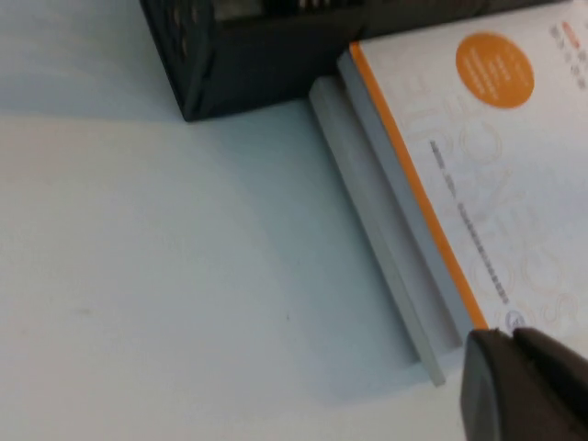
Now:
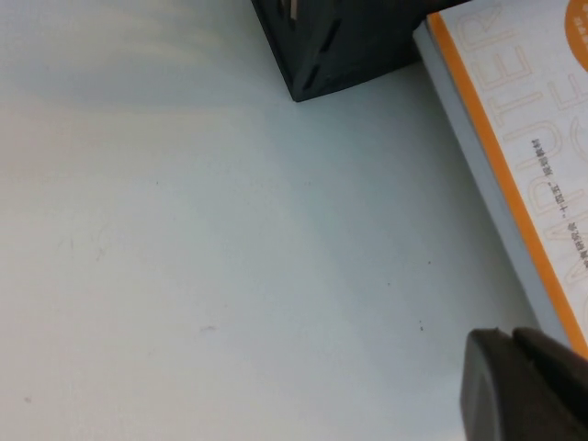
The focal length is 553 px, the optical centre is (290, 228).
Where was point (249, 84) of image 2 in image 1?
[143, 103]
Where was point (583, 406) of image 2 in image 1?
on the gripper
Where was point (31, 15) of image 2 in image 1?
out of view
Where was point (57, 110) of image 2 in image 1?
out of view
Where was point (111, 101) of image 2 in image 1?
out of view
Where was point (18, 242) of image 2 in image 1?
out of view
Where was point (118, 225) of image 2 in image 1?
out of view
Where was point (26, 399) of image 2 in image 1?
out of view
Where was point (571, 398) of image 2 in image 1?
on the gripper
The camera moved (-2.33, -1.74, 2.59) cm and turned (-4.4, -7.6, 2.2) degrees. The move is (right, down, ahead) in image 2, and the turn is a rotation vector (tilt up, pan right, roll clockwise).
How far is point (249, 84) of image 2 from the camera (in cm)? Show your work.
Same point in image 1: (143, 103)
Lens distortion: small
Corrected for the turn = (143, 103) rotated by (4.4, 7.6, -2.2) degrees = (212, 66)
Parallax in x = 212 - 249 = -37 px
Pixels from centre = 212 - 290 = -78 px
Depth = (focal length × move right - pixels from centre × move ahead) / parallax = (553 × (-2.33) - (-78) × 2.59) / (-37) = (-1288.49 - (-202.02)) / (-37) = -1086.47 / (-37) = 29.4 cm
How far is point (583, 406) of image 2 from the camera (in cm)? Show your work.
Same point in image 1: it moves with the camera, so can't triangulate
Estimated depth ≈ 8.4 cm
